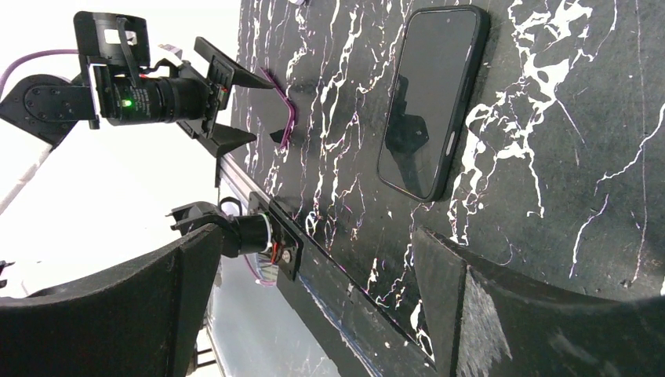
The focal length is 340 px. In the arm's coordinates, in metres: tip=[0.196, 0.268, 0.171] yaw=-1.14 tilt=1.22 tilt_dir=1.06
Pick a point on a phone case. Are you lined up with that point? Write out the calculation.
Phone case: at (481, 31)
Where the gripper would land if lowered straight down: (510, 214)
Error right in the image: about -0.013 m
Error up in the image: about 0.127 m
Image right, in the arm's axes = (cos(yaw), sin(yaw)) = (cos(-1.14), sin(-1.14)) = (0.418, -0.909)
Image up, in the arm's axes = (-sin(yaw), cos(yaw)) = (0.909, 0.418)
Move = error right * image right + error up * image up = -0.013 * (0.418, -0.909) + 0.127 * (0.909, 0.418) = (0.110, 0.065) m
Goal = tip + move = (0.196, 0.268) + (0.110, 0.065) = (0.306, 0.333) m
Distance to move = sqrt(0.110^2 + 0.065^2) = 0.128 m
Lined up (within 0.02 m)? 0.128 >= 0.02, so no
